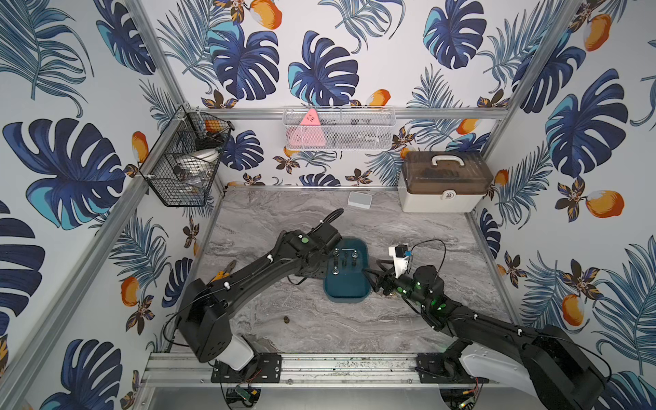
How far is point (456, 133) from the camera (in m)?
1.041
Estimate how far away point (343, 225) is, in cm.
110.2
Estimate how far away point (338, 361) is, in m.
0.774
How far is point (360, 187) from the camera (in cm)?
128.3
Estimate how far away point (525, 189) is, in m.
0.882
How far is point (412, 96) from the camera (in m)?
0.918
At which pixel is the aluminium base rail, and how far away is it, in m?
(314, 368), 0.773 m
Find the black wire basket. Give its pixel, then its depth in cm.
(182, 165), 82.6 cm
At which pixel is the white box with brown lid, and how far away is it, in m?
(430, 181), 1.046 m
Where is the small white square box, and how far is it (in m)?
(361, 200), 1.174 m
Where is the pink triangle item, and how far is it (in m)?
(310, 133), 0.935 m
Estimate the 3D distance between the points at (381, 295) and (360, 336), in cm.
16.1
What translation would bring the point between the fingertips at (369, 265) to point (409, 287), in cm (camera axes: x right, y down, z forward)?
9.4, 4.2, -10.7
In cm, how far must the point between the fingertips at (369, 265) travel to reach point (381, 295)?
16.7
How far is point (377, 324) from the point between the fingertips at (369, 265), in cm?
20.7
